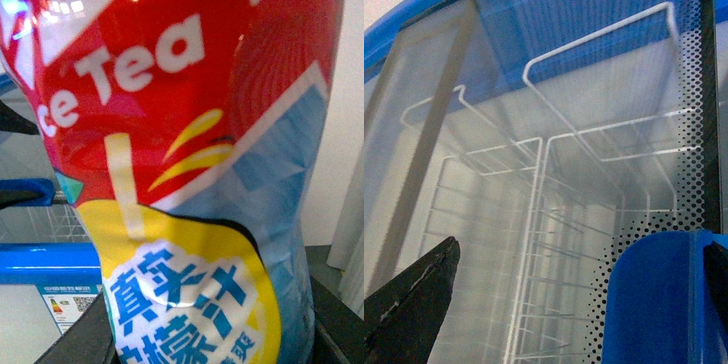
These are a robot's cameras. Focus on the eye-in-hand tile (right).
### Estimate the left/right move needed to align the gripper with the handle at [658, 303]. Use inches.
Right: 1in.

